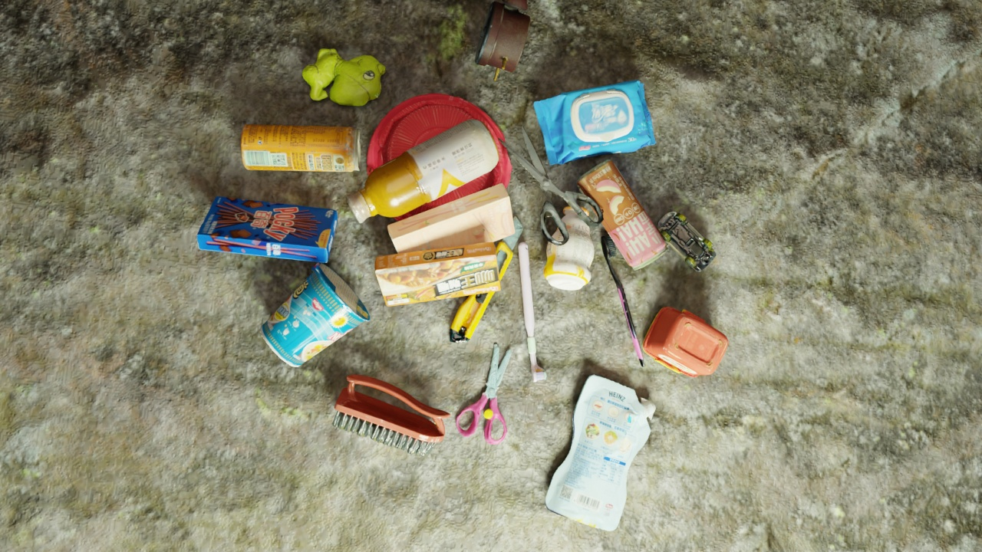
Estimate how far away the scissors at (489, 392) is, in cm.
94.6
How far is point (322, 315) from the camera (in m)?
0.841
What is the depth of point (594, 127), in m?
0.926
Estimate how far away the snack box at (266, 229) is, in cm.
89.1
